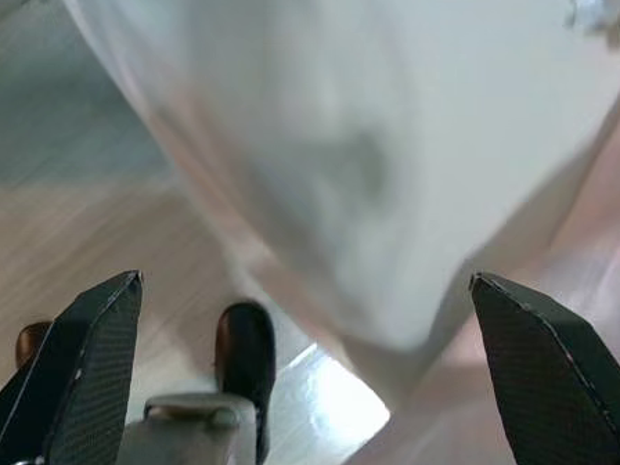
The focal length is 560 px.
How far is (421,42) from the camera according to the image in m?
0.196

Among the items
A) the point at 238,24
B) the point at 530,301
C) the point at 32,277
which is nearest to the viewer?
the point at 530,301

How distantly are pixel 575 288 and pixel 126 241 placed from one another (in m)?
0.573

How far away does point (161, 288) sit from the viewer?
66.2cm

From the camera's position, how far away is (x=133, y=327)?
0.103 m

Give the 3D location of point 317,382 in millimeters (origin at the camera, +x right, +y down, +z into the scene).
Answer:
(7, 172, 650)

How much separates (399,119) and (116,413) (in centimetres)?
14.1

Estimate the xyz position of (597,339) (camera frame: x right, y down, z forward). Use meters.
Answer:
(0.042, 0.016, 0.087)

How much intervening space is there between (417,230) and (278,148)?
5.6 centimetres

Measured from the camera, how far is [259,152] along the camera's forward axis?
0.656ft

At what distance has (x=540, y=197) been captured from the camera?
0.653ft

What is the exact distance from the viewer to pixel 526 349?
0.094 m

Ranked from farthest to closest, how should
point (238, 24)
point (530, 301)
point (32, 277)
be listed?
point (32, 277)
point (238, 24)
point (530, 301)

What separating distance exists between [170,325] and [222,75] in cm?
51.6

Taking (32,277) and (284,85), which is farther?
(32,277)

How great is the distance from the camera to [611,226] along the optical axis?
0.633ft

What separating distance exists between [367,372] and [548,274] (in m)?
0.077

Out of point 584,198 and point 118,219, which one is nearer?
point 584,198

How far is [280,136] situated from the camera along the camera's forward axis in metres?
0.196

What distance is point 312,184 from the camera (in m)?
0.199

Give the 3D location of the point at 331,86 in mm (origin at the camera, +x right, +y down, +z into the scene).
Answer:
(7, -50, 193)

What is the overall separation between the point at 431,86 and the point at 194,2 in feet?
0.285

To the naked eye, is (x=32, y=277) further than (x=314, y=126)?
Yes
